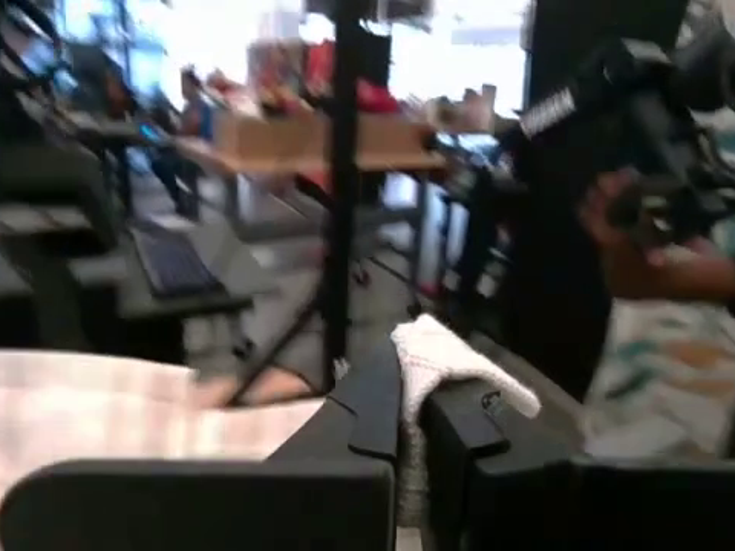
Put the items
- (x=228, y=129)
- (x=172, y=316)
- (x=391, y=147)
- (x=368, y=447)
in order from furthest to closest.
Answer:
(x=391, y=147)
(x=228, y=129)
(x=172, y=316)
(x=368, y=447)

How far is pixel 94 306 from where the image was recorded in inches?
38.82

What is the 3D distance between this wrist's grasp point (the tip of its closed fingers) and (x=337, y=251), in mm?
635

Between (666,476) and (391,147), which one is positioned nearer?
(666,476)

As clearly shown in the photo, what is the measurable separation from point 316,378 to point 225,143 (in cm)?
193.0

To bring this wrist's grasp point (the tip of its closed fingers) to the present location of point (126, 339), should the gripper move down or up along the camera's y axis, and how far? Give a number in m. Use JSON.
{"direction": "down", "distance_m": 0.112}

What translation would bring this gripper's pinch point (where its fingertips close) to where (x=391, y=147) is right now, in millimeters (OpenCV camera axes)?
(139, -815, 2994)

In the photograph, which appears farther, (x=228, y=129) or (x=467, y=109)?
(x=467, y=109)

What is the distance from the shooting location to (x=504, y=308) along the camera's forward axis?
281.5 centimetres

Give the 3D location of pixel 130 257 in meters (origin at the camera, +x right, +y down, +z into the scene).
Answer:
(-0.594, -0.044, 1.222)

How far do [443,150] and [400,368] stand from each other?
132.11 inches

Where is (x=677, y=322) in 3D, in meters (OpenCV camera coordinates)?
(0.990, 0.150, 1.603)

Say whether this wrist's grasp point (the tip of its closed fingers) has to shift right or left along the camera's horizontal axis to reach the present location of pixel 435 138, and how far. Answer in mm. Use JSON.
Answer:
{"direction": "right", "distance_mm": 441}

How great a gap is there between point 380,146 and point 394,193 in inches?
18.94

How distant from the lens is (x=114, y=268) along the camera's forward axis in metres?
1.033

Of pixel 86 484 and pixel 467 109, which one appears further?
pixel 467 109

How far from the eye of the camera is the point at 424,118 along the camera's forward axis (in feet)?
11.106

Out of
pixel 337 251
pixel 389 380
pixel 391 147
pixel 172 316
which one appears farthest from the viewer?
pixel 391 147

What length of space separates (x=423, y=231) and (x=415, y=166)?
1.670ft

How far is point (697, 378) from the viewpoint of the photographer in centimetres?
153.8

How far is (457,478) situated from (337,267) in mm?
682

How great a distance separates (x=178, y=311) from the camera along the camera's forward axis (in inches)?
41.37

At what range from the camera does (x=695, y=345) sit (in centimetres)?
154.7

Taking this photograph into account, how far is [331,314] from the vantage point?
0.766 m

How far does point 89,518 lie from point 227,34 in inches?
149.03

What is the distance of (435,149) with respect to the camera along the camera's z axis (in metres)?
3.313

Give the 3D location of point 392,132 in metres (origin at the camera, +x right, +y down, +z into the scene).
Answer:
(0.154, -0.886, 3.087)
